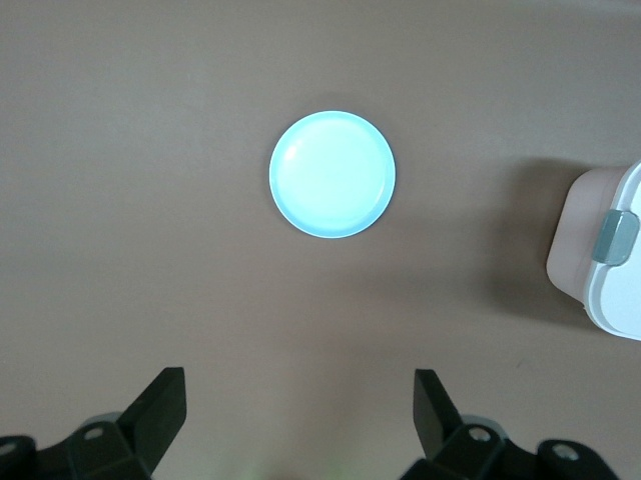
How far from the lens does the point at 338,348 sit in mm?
643

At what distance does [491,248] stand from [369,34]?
37.5cm

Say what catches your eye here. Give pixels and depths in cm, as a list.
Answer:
- box (611,250): 45.7 cm
- blue plate (332,173): 58.6 cm

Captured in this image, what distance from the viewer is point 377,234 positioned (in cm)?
61.0

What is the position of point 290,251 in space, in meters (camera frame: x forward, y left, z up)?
(0.612, 0.051, -0.011)

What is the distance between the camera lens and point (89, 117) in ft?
1.863

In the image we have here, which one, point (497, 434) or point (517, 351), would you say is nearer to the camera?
point (497, 434)

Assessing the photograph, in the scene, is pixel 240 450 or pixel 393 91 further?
pixel 240 450

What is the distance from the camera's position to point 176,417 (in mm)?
144

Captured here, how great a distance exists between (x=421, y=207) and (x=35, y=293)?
24.70 inches

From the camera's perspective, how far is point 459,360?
2.139ft

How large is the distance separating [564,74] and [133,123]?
643mm

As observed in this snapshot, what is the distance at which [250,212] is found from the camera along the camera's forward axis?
599mm

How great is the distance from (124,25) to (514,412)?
2.864 ft

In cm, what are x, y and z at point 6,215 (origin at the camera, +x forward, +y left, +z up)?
(59.2, 48.8, 4.4)

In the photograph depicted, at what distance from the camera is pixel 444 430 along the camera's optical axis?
114 millimetres

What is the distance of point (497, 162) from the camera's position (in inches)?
23.34

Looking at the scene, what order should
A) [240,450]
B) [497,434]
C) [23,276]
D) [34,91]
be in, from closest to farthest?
[497,434], [34,91], [23,276], [240,450]
